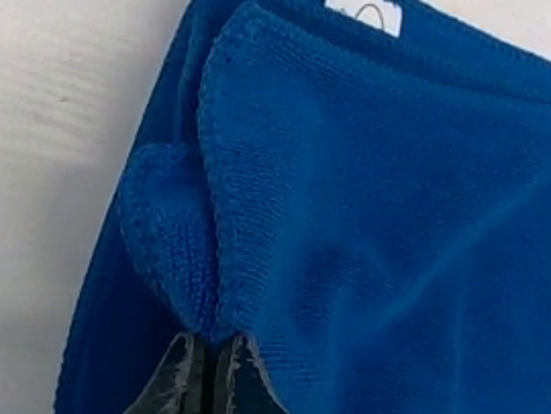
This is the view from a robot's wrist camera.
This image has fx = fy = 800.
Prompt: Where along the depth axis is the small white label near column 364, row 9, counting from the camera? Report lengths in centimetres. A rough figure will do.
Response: 22 cm.

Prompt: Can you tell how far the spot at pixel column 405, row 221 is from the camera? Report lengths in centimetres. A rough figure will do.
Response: 22 cm.

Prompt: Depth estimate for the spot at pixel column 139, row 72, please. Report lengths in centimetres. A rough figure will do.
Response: 21 cm.

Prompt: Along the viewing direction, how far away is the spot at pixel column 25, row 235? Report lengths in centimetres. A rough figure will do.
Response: 20 cm.

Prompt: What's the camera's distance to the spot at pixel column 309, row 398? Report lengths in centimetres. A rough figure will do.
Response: 21 cm.

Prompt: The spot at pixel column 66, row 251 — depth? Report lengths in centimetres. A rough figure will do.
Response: 20 cm.

